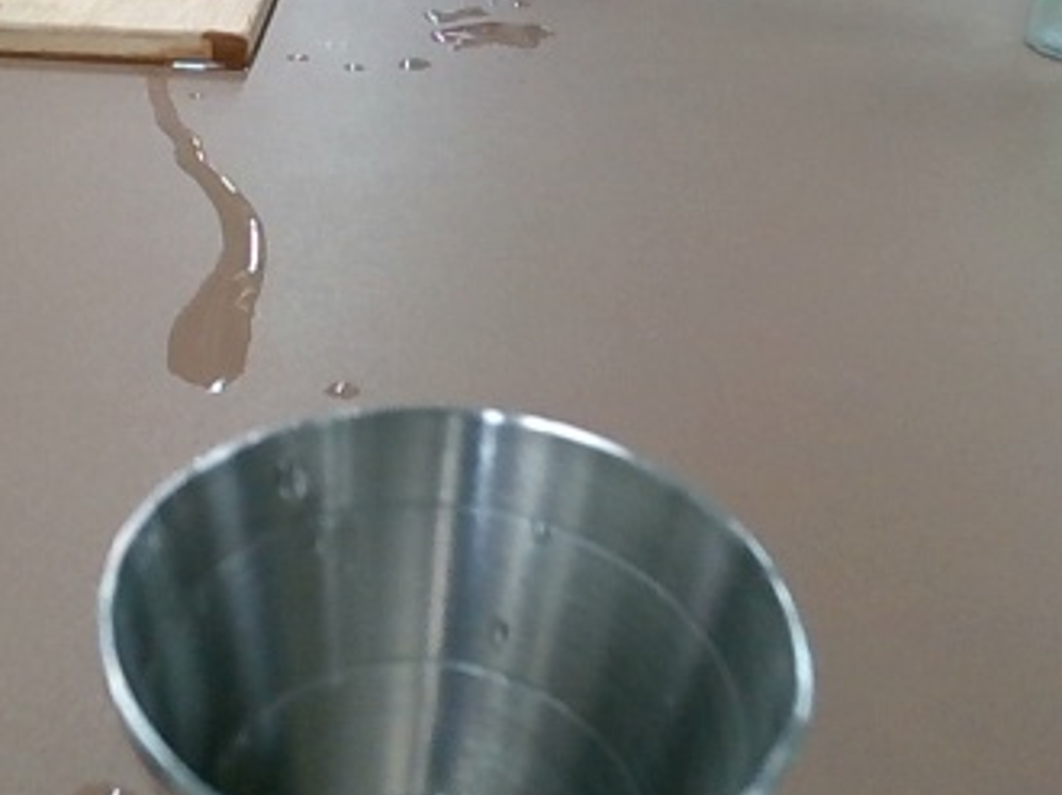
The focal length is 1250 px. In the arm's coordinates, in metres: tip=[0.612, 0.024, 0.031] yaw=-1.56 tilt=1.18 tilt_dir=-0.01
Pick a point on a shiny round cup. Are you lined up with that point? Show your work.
Shiny round cup: pixel (461, 680)
Going straight down, the gripper lands at: (312, 724)
Error right in the image ≈ 0.019 m
Error up in the image ≈ -0.001 m
Image right, in the arm's axes = (cos(yaw), sin(yaw)) = (cos(-1.56), sin(-1.56)) = (0.011, -1.000)
Image up, in the arm's axes = (-sin(yaw), cos(yaw)) = (1.000, 0.011)
Move = error right × image right + error up × image up = 0.019 × (0.011, -1.000) + (-0.001) × (1.000, 0.011) = (-0.001, -0.019) m
Target = tip + move = (0.612, 0.024) + (-0.001, -0.019) = (0.611, 0.005) m
Distance to move = √((-0.001)² + (-0.019)²) = 0.019 m
Lined up (within 0.02 m)? 0.019 < 0.02, so yes
